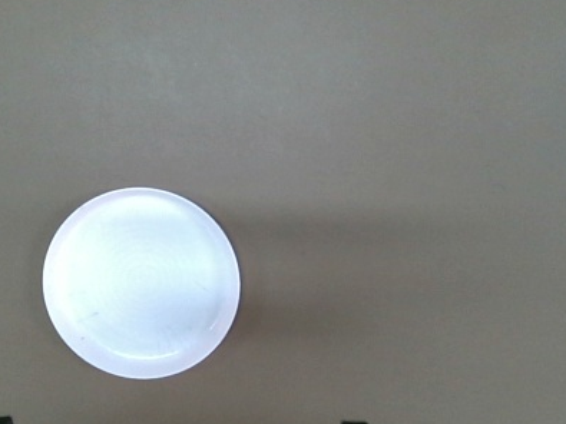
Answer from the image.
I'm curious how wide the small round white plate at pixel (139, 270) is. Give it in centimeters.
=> 18.5 centimeters
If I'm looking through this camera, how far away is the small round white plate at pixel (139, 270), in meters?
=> 0.536 meters
